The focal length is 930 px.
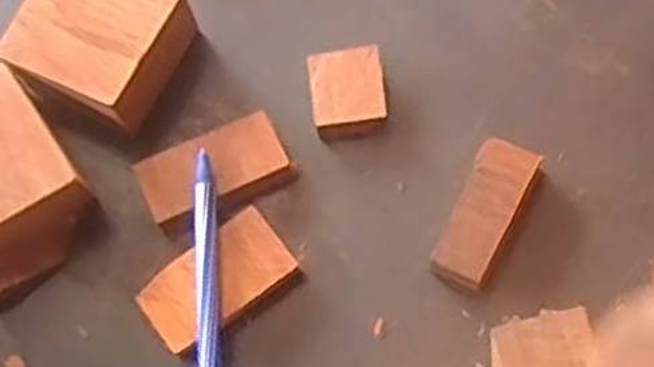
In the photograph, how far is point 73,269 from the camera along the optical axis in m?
0.355

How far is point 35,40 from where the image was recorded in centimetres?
36.3

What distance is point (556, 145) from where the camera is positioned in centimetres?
35.2

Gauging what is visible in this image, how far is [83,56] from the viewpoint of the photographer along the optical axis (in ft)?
1.173

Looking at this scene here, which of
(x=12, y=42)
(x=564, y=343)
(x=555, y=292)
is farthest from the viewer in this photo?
(x=12, y=42)

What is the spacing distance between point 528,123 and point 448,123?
0.031 metres

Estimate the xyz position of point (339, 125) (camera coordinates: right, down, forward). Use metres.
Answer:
(0.005, -0.022, 0.357)

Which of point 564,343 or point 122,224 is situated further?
point 122,224

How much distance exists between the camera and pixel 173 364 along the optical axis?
1.102 feet

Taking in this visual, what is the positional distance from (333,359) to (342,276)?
0.032m

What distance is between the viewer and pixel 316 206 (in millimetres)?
354

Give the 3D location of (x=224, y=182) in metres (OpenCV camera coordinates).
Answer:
(-0.038, 0.000, 0.352)

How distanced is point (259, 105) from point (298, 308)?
8.6cm

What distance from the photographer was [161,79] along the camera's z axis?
0.371 m

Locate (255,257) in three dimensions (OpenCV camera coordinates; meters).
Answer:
(-0.026, 0.027, 0.340)

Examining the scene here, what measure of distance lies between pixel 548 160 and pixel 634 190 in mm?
34

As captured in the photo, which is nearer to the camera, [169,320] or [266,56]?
[169,320]

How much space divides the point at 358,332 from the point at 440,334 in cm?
2.9

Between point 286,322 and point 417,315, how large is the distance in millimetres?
48

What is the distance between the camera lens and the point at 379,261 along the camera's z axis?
1.123 ft

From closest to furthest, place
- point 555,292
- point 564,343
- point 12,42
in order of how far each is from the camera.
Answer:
1. point 564,343
2. point 555,292
3. point 12,42

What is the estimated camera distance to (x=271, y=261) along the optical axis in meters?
0.339
